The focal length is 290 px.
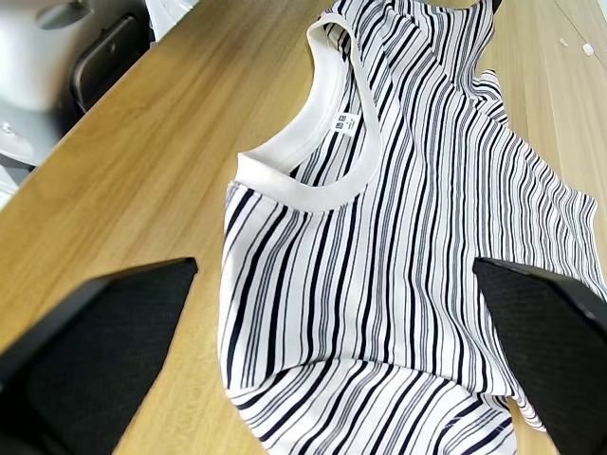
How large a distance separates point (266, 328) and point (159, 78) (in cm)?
17.2

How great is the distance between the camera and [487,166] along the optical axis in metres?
0.319

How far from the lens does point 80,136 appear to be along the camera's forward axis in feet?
0.500

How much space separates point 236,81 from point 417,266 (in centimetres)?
19.5

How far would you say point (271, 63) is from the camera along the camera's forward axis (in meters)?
0.229

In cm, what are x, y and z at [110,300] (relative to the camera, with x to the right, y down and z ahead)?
(-4.0, 1.1, 5.7)

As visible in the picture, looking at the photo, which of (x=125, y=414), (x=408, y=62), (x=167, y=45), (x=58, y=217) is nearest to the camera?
(x=125, y=414)

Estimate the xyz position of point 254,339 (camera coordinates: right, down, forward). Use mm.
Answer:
(-30, 52, 156)

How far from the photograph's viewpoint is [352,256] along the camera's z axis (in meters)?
0.204

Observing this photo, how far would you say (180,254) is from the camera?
0.510 feet

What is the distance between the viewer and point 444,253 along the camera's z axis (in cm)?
24.6

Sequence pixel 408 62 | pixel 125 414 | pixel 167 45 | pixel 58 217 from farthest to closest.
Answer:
pixel 408 62, pixel 167 45, pixel 58 217, pixel 125 414

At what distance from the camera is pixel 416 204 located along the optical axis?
251 millimetres

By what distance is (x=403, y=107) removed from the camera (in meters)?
0.285

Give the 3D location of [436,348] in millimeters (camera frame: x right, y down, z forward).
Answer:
(89, 74, 204)

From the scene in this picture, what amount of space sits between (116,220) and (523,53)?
628 mm

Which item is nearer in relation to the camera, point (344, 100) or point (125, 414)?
point (125, 414)

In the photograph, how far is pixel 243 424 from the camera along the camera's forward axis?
143mm

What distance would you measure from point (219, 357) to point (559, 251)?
38.2cm

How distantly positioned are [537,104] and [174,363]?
57.9 cm

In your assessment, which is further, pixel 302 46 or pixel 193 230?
pixel 302 46

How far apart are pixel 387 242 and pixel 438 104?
0.193m

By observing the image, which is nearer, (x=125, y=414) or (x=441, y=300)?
(x=125, y=414)
